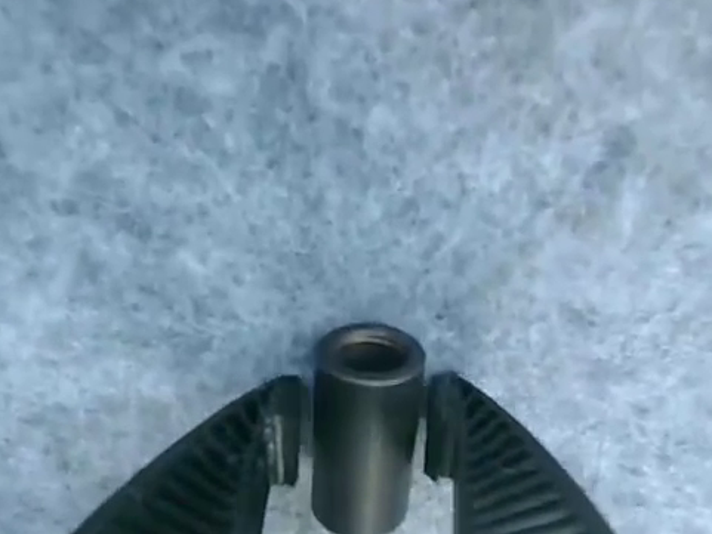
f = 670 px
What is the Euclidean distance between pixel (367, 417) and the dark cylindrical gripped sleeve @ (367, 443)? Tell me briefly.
It comes to 0.2 in.
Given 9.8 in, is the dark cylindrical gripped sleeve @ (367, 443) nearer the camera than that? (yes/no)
yes
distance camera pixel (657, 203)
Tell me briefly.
4.2 in, roughly.
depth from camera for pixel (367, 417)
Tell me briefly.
Pixel (367, 417) sits about 4.3 in away.
